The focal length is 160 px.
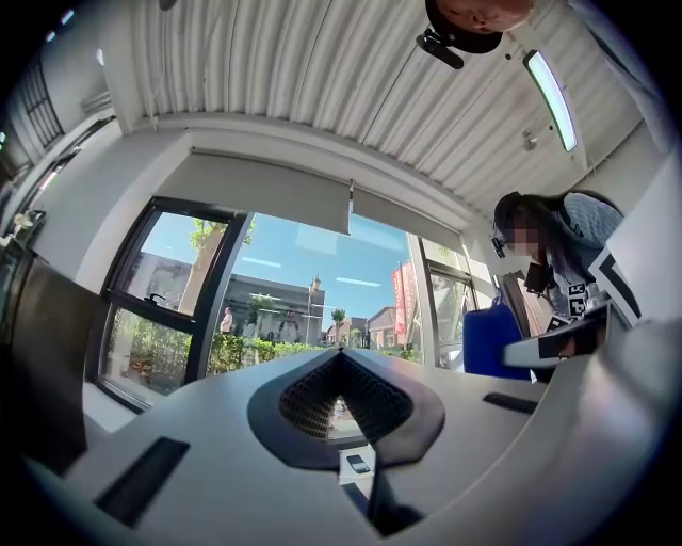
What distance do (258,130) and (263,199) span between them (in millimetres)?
793

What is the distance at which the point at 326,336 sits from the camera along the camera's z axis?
117.5 centimetres

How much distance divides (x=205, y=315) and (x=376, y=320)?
51.19 inches

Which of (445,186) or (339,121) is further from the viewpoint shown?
(445,186)

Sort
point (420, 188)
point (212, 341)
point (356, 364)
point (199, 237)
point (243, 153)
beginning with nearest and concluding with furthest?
point (356, 364) → point (212, 341) → point (199, 237) → point (243, 153) → point (420, 188)

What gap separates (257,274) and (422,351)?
5.007ft

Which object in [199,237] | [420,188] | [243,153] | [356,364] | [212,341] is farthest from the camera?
[420,188]

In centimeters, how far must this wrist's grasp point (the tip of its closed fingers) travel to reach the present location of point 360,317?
130.8

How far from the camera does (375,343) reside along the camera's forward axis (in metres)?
1.30

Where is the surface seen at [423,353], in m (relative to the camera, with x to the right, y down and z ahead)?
(0.739, 0.735, 1.224)

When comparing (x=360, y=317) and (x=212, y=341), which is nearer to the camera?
(x=212, y=341)

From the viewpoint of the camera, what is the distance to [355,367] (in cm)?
9.4

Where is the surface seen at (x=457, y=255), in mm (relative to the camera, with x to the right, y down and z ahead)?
(1680, -202, 1982)

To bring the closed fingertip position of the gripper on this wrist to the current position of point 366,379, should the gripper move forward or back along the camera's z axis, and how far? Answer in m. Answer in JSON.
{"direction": "back", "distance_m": 0.026}

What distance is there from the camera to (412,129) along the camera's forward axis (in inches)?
49.75

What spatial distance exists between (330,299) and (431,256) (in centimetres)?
133.8

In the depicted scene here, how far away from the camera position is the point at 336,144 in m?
1.32

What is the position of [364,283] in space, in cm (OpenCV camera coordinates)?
(24.7, 12.9, 152.0)

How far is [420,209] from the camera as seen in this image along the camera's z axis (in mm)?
1797

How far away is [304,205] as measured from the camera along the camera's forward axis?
4.116 ft

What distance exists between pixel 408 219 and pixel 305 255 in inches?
46.98

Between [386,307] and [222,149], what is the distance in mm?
2285

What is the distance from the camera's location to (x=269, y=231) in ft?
4.43

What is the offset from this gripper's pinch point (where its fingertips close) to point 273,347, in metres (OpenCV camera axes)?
(-0.454, 0.474, 0.881)

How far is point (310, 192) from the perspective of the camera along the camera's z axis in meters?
1.34

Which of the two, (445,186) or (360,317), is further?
(445,186)

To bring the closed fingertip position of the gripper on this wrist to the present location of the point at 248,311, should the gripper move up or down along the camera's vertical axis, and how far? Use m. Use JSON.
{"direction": "down", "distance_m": 0.242}
